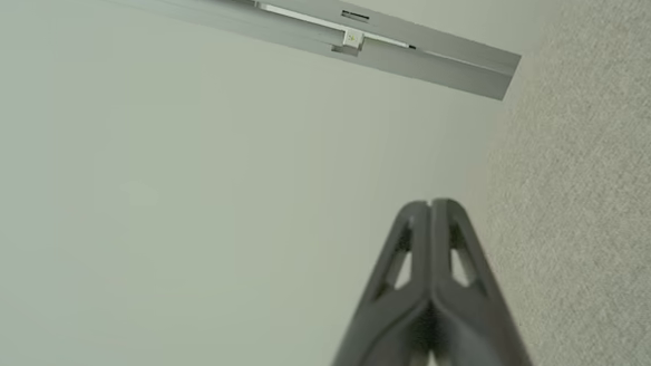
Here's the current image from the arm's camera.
the point at (75, 115) depth estimate:
851 mm.
distance from camera to the point at (165, 193):
918 mm.
the point at (177, 202) camera distance:
927 mm.
the point at (359, 143) distance from viewpoint:
834 mm.
greater camera distance (the point at (231, 194), the point at (612, 291)):
The point at (231, 194).
sensor-to-point at (297, 95) distance:
796 mm.
